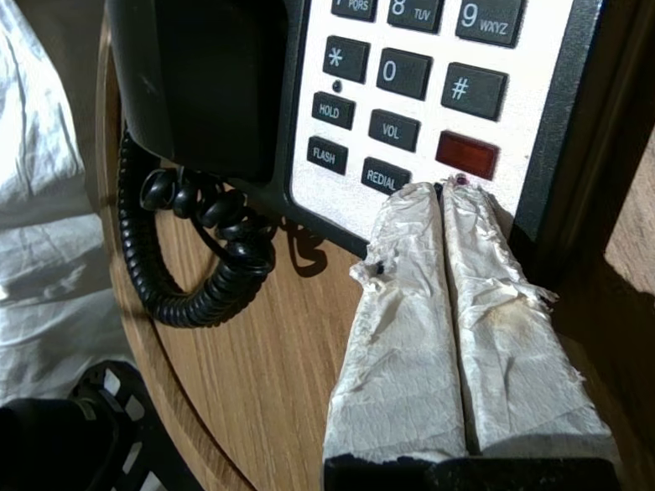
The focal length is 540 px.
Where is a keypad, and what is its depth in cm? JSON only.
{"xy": [417, 1], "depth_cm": 12.0}
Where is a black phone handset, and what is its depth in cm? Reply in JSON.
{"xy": [193, 5], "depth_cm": 13.7}
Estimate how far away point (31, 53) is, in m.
0.40
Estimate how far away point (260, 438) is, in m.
0.23
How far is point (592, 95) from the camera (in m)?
0.10
